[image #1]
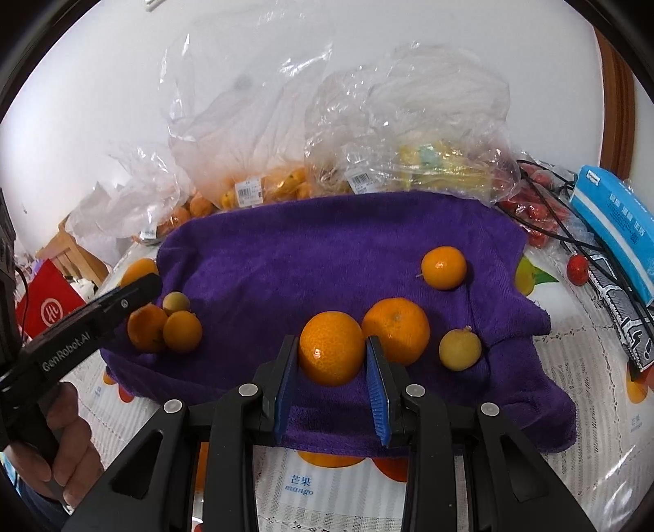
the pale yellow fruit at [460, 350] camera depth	12.3cm
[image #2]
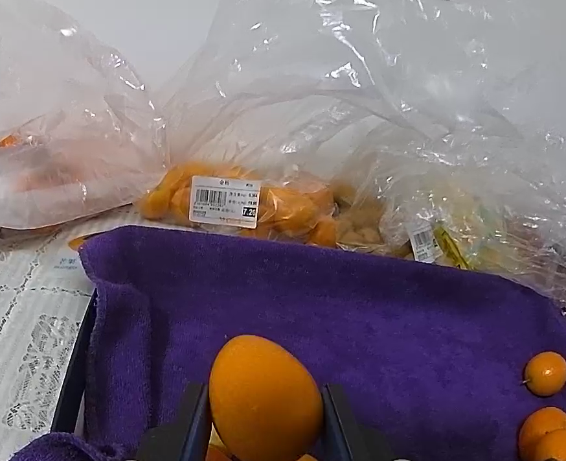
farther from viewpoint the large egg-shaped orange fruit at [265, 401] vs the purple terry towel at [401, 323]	the purple terry towel
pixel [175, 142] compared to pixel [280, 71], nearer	pixel [280, 71]
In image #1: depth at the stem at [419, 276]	19.1cm
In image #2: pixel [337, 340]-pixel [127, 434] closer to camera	pixel [127, 434]
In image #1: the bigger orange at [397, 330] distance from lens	13.2cm
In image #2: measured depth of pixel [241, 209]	30.8cm
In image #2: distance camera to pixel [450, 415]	19.8cm
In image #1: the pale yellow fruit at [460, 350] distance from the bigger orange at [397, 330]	3.9cm
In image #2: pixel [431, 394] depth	21.1cm
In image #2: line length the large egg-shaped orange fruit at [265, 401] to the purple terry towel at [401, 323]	18.9cm
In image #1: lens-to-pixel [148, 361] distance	17.8cm
